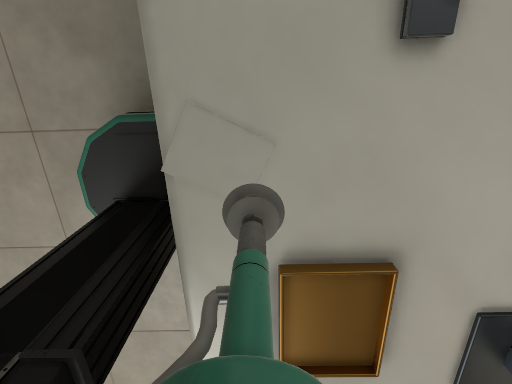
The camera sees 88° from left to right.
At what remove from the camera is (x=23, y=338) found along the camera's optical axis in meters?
0.44

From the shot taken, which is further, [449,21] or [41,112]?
[41,112]

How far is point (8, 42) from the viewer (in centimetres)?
106.6

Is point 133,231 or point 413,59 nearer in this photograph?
point 413,59

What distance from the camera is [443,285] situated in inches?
13.18

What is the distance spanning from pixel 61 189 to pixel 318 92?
144.3cm

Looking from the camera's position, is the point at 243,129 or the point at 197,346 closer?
the point at 197,346

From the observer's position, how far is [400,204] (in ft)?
0.97

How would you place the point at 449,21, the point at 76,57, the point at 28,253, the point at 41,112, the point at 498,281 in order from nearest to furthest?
the point at 449,21
the point at 498,281
the point at 76,57
the point at 41,112
the point at 28,253

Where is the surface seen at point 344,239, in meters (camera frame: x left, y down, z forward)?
(-0.105, 0.056, 0.314)

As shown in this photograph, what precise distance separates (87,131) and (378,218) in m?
1.29

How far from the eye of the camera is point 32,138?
1202 mm

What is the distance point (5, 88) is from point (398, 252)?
1.57 m

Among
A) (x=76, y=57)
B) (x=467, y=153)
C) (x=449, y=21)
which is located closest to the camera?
(x=449, y=21)

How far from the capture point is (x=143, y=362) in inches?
66.84

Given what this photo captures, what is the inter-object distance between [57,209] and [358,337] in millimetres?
1493

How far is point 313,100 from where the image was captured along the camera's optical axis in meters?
0.26

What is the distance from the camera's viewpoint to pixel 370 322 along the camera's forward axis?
353 mm

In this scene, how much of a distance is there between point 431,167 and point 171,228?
74.5 centimetres

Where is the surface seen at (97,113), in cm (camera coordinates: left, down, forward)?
(69.5, -34.4, 115.9)

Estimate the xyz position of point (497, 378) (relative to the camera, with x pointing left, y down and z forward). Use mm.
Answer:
(-348, 269, 381)

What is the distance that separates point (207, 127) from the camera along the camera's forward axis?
0.27 meters

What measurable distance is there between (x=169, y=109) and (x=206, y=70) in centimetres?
5.3
